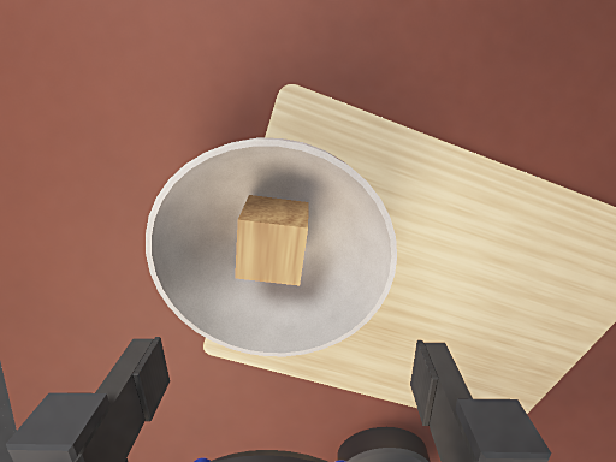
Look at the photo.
From the end effector fingertips to the block @ (271, 240) it is 7.1 centimeters.
The point at (495, 49) lies at roughly 19.1 centimeters from the camera.
For the bowl @ (331, 260) versus the point at (388, 374), the item nearer the tool tip is the bowl @ (331, 260).
To center the point at (495, 49) on the tool axis, the gripper moves 10.8 centimeters right and 12.0 centimeters up.
